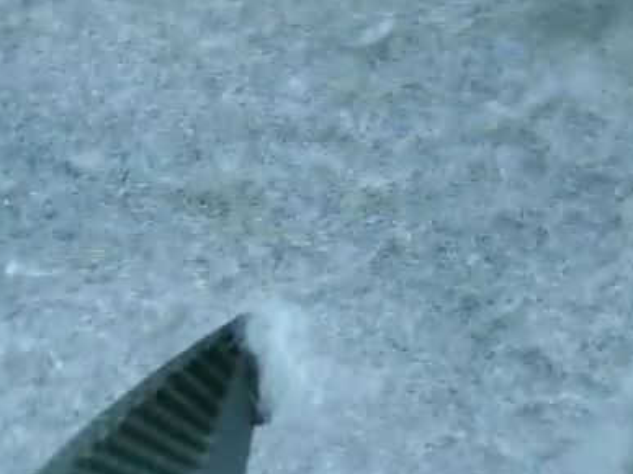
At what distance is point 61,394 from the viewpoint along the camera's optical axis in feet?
0.74

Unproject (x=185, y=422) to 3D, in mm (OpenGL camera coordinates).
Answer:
(-19, -26, -106)

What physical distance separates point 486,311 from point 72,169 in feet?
0.44

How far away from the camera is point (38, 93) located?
0.764ft

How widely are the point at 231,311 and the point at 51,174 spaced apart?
71 millimetres

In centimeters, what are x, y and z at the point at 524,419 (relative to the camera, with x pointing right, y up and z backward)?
(6.1, -5.4, -22.0)

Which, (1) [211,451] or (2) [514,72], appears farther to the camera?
(2) [514,72]

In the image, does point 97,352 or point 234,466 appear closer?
point 234,466

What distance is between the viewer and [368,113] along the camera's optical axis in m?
0.23

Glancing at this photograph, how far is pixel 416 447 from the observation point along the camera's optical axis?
22.1cm

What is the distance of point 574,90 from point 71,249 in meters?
0.16

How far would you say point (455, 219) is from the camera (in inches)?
8.86

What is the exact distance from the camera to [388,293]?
22.4 centimetres

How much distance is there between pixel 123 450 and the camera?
0.10m

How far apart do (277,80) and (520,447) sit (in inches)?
5.23

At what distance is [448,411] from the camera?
221 millimetres

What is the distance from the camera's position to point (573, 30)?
0.748 ft

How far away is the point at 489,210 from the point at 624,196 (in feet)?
0.13

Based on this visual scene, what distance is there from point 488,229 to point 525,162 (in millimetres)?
24

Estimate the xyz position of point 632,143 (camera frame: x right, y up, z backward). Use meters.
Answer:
(0.096, 0.029, -0.225)
